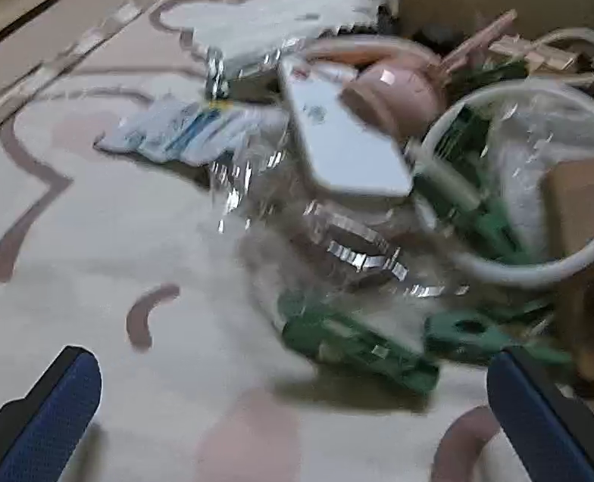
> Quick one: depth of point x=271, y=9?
44.6cm
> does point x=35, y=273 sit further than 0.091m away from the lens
yes
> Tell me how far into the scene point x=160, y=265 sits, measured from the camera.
17.6cm
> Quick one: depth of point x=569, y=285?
13.0cm
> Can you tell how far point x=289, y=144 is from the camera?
17.6cm
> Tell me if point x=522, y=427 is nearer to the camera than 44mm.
no
